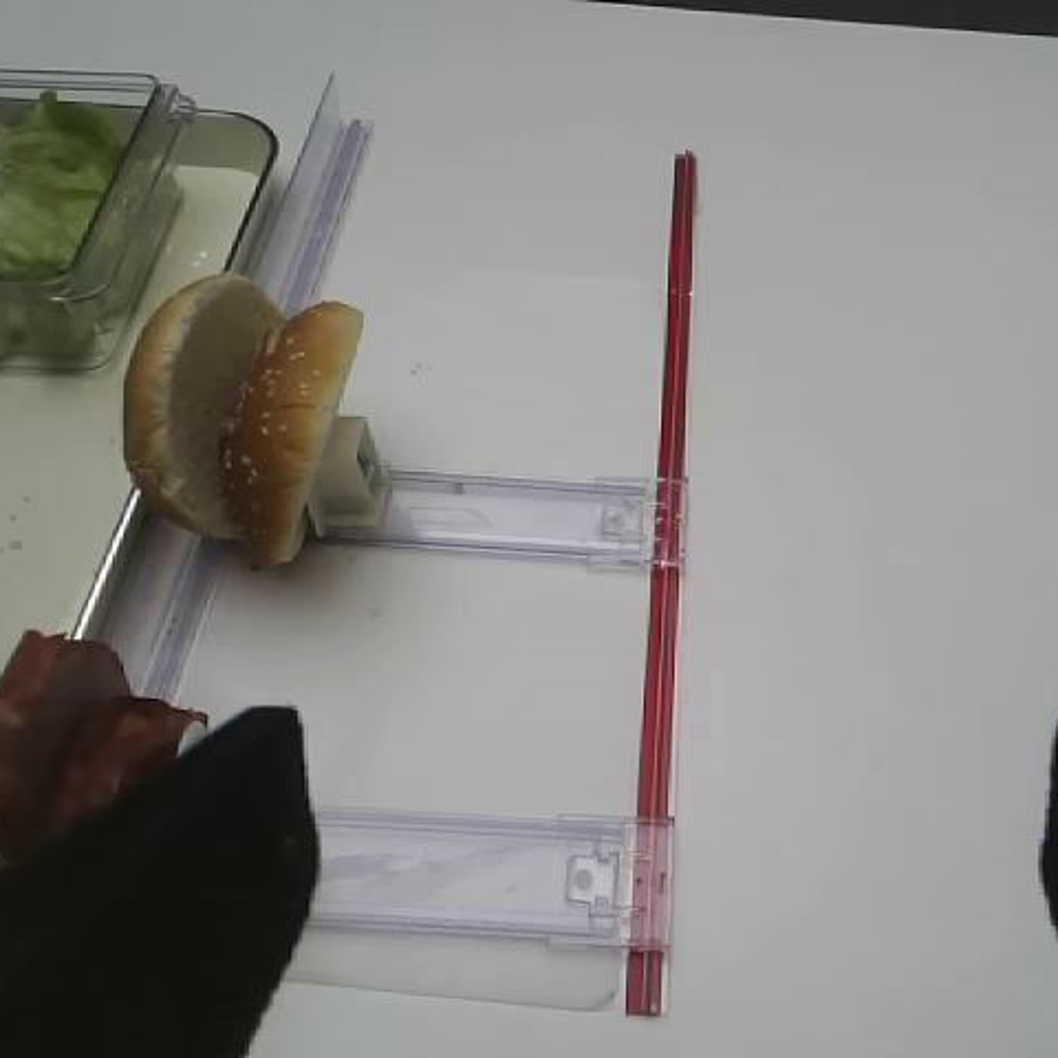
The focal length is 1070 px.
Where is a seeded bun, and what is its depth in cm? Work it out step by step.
Pixel: (281, 428)
Opposite edges: (247, 546), (316, 304)
Apparent size = sqrt((316 - 247)^2 + (546 - 304)^2) = 252 px
Actual size: about 8.2 cm
Depth = focal length * actual size / apparent size = 1070 * 8.2 / 252 = 34.8 cm
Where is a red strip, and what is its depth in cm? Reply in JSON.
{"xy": [657, 737], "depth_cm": 36.0}
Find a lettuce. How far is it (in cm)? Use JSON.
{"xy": [40, 177], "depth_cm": 45.3}
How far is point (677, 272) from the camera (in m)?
0.49
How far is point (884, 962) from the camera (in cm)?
32.3
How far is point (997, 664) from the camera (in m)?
0.39
